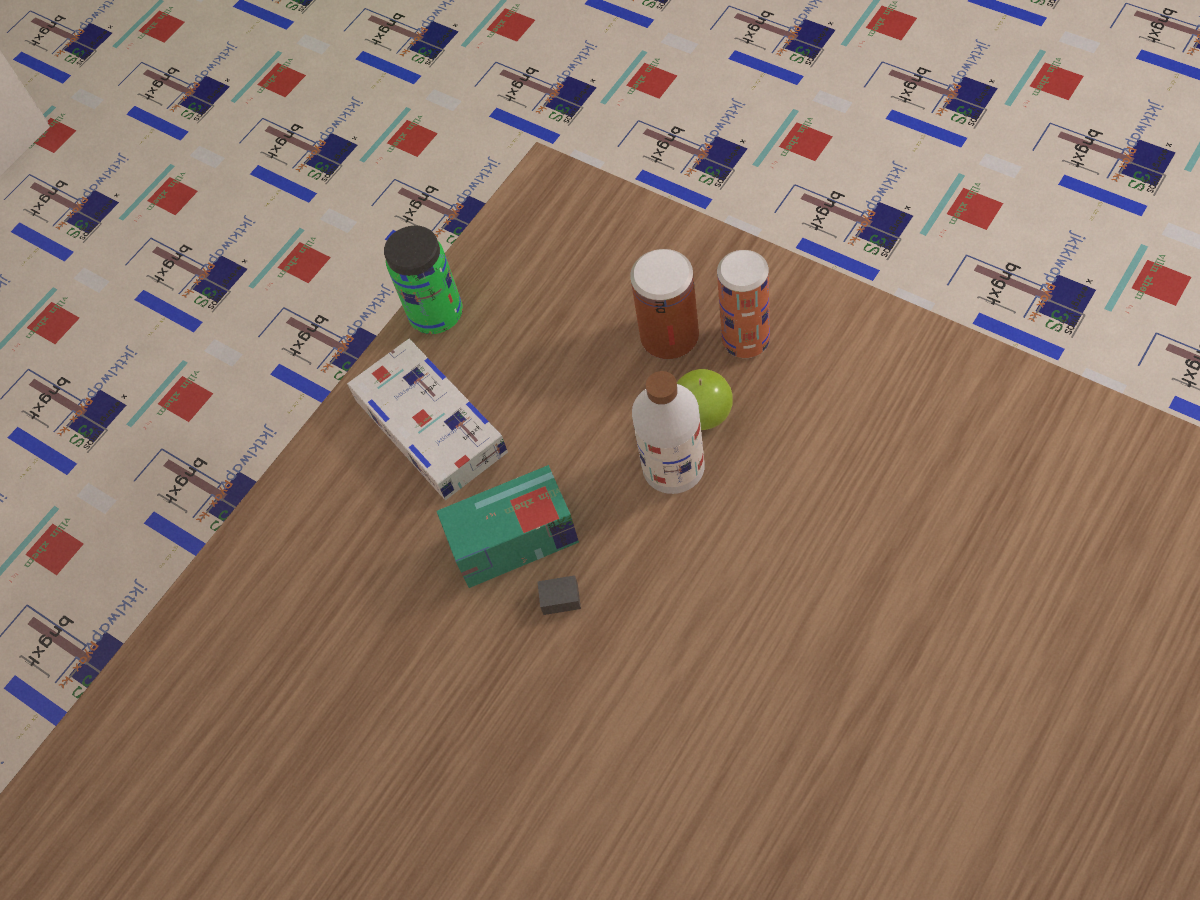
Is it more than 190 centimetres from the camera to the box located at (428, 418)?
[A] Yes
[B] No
B
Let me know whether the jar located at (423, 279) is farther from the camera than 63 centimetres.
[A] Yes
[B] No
A
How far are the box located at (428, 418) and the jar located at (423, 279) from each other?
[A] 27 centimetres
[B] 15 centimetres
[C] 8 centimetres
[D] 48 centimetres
B
